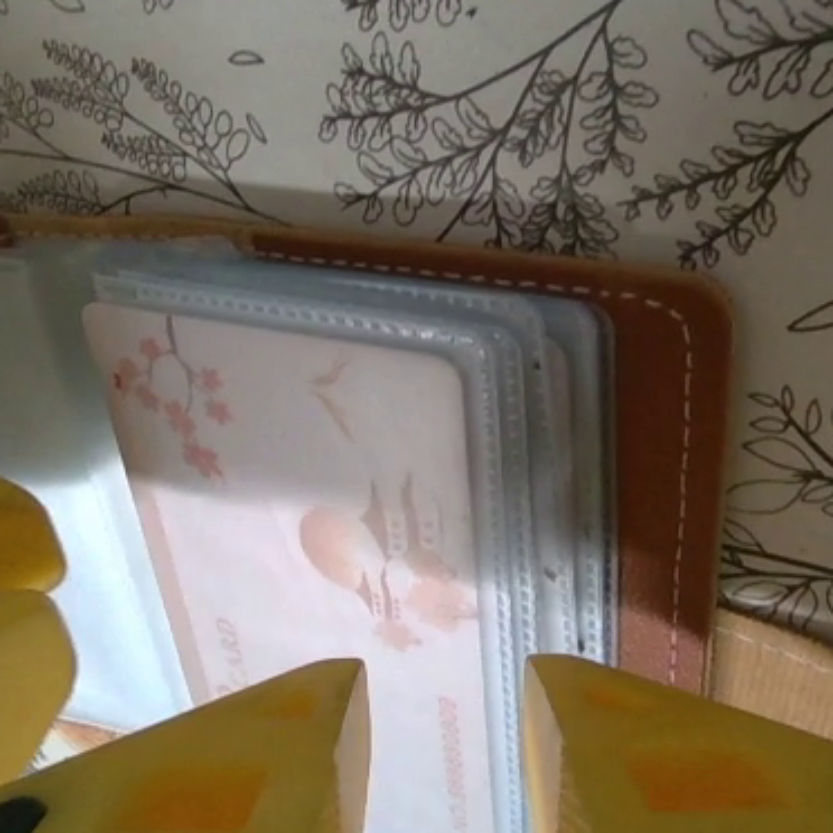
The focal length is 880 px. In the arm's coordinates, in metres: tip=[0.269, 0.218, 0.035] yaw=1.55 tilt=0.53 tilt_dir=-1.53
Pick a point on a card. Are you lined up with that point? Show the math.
Card: pixel (321, 500)
Where the gripper would land: (499, 621)
Gap right in the picture ≈ -0.023 m
Gap up in the picture ≈ 0.012 m
Picture right, in the arm's axes = (cos(yaw), sin(yaw)) = (cos(1.55), sin(1.55)) = (0.021, 1.000)
Picture up, in the arm's axes = (-sin(yaw), cos(yaw)) = (-1.000, 0.021)
Move = gap right × picture right + gap up × picture up = -0.023 × (0.021, 1.000) + 0.012 × (-1.000, 0.021) = (-0.012, -0.023) m
New position = tip + move = (0.269, 0.218) + (-0.012, -0.023) = (0.257, 0.195) m
Distance to move = √((-0.012)² + (-0.023)²) = 0.026 m
Lined up (within 0.02 m)? 0.026 ≥ 0.02, so no
